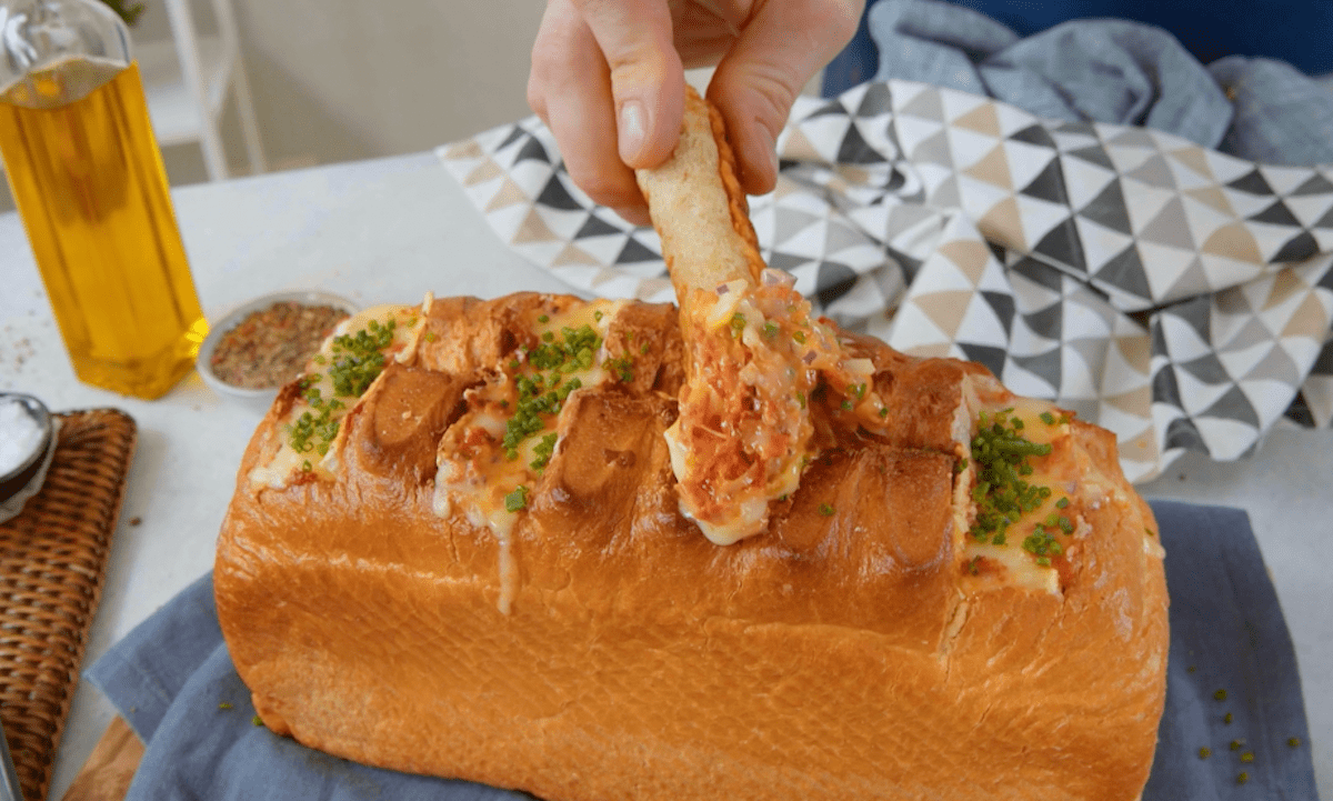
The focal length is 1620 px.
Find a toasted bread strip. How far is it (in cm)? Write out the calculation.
Pixel: (701, 207)
Opposite edges: (688, 87), (709, 289)
Apparent span = √((709 - 688)² + (289 - 87)²) = 203 px
True span ≈ 5.2 cm
Distance = focal length · true span / apparent span = 1620 · 5.2 / 203 = 41.5 cm
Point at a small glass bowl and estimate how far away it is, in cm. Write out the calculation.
Pixel: (233, 320)
Opposite edges: (209, 387), (318, 291)
Apparent span = √((318 - 209)² + (387 - 291)²) = 145 px
True span ≈ 5.2 cm
Distance = focal length · true span / apparent span = 1620 · 5.2 / 145 = 58.1 cm
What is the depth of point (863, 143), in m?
0.695
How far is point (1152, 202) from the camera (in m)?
0.618
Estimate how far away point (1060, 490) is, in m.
0.405
